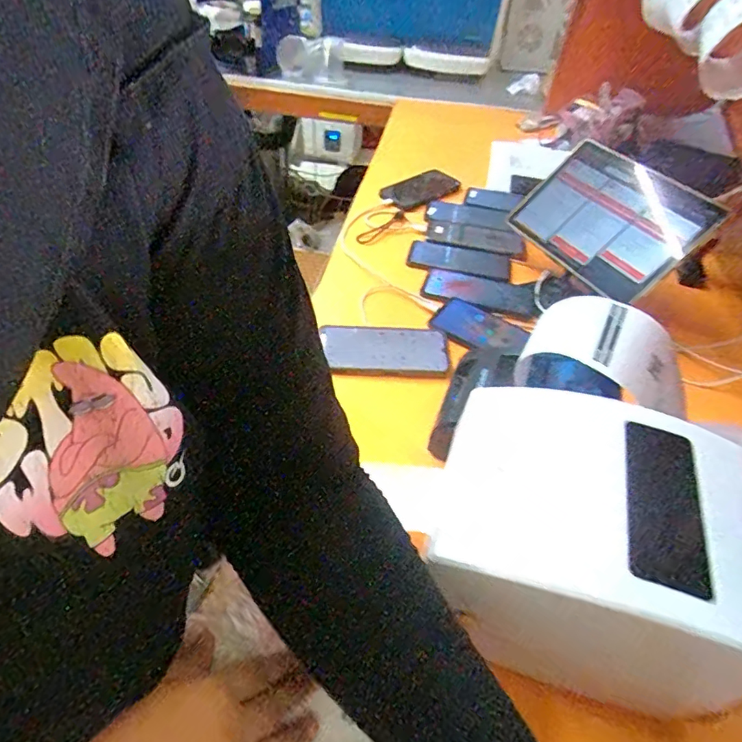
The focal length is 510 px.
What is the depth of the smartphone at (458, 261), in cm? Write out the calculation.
Edge pixels: (408, 253), (510, 270)
Actual size across the view ~ 16.7 cm
Size in pixels = sqrt((510 - 408)**2 + (270 - 253)**2) = 103 px
Depth = focal length * actual size / size in pixels = 510 * 16.7 / 103 = 82.7 cm
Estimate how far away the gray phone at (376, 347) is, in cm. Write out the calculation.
Edge pixels: (322, 349), (448, 353)
Actual size across the view ~ 16.2 cm
Size in pixels = sqrt((448 - 322)**2 + (353 - 349)**2) = 126 px
Depth = focal length * actual size / size in pixels = 510 * 16.2 / 126 = 65.6 cm
